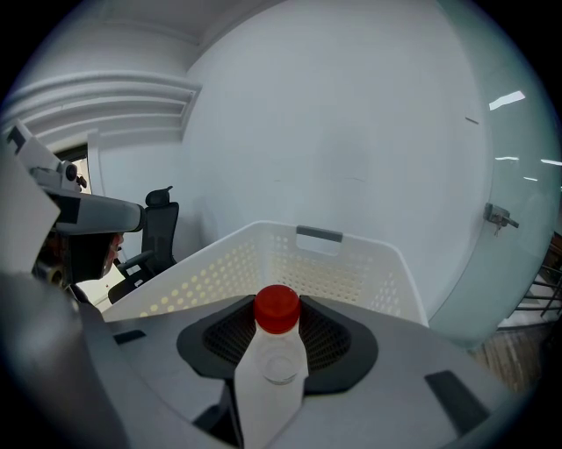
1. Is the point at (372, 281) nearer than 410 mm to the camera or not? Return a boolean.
True
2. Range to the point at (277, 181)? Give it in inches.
31.1 in.
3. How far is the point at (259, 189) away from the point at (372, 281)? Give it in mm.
839 mm.
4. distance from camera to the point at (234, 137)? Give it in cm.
83.3 cm.
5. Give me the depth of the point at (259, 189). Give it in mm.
888 mm.
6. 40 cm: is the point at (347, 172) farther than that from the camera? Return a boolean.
True
